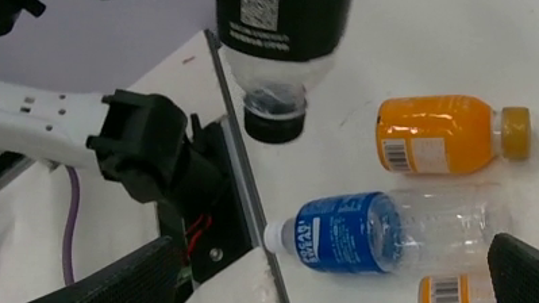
To drag the yellow cap near (x=515, y=118) away from the orange bottle near (x=426, y=133), should I pull it rightward in the picture?
Yes.
If you stood in front of the camera, facing it, which way, right or left, would you turn your head to look straight at the yellow cap near (x=515, y=118)?
Left.
A hand reaching in from which edge of the photo is less likely to knock the orange bottle near (x=426, y=133), left or right?
Left.
